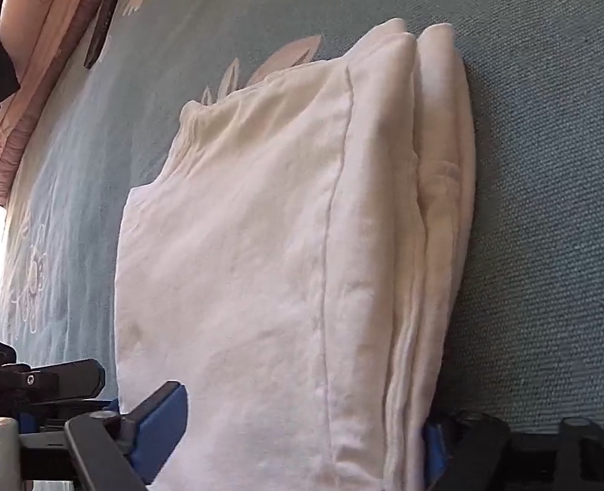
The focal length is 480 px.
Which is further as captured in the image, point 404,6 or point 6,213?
point 6,213

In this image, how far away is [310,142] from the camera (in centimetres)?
15.3

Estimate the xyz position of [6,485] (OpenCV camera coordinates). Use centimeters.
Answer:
(-4.4, 3.5, 5.5)

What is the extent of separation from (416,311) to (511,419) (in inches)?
1.51

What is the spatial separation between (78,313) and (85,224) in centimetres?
8.9

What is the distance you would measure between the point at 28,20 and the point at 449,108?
899 millimetres

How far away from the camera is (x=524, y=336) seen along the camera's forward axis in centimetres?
11.2

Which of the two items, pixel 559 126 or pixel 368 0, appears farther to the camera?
pixel 368 0

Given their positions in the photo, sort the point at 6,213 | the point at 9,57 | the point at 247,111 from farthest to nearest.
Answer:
1. the point at 6,213
2. the point at 9,57
3. the point at 247,111

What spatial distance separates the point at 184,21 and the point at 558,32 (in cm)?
30.9

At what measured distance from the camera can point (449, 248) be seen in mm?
127

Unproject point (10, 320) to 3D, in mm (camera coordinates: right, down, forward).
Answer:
(-519, 125, 737)

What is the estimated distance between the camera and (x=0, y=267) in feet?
3.500

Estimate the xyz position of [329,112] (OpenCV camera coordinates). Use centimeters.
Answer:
(0.9, -4.3, 15.0)

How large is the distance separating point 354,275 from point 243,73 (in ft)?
0.530

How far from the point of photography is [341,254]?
13.3cm

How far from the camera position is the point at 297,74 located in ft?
0.616

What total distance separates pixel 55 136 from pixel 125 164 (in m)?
0.433

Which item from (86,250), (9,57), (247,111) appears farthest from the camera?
(9,57)

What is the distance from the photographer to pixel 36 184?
0.764 meters

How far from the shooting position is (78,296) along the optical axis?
15.94 inches

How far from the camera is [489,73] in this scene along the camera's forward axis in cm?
13.5

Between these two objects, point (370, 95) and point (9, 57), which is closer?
point (370, 95)
